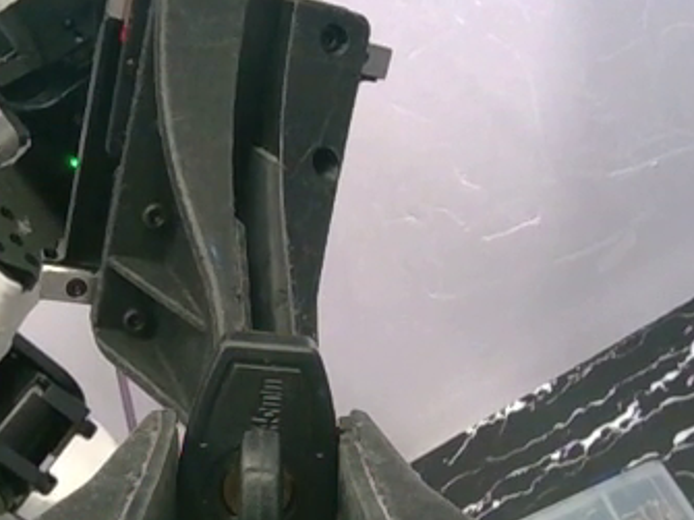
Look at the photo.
For this photo, is the surface at x=172, y=330 or the surface at x=494, y=494 closer to the camera?
Answer:
surface at x=172, y=330
Taking 10 cm as the threshold, is the surface at x=185, y=359 beyond it from the camera?
Answer:
yep
What distance separates the surface at x=148, y=96 from the camera (centimeters)?
Answer:
22.5
How far off is the surface at x=593, y=270 from whoever took this picture (centimeters)?
Answer:
90.2
How far away does the surface at x=498, y=380 sit from the point where this was shot (centimeters)?
Answer:
90.7
